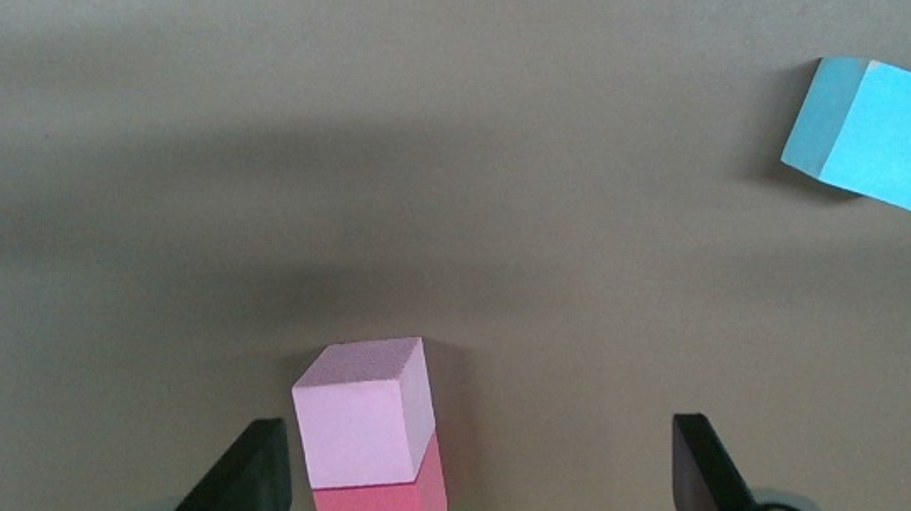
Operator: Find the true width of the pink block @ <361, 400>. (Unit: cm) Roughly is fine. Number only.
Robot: 8
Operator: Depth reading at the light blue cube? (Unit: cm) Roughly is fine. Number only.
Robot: 31
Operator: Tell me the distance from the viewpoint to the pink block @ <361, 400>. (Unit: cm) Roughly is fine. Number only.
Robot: 35
